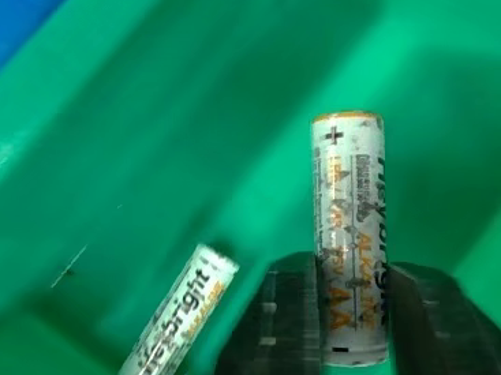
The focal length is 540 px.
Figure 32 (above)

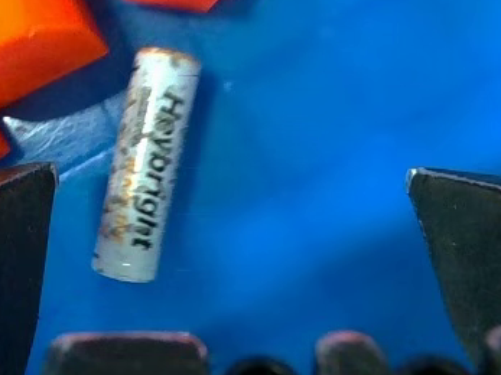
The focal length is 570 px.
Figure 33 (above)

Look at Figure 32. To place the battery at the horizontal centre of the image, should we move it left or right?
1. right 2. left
2
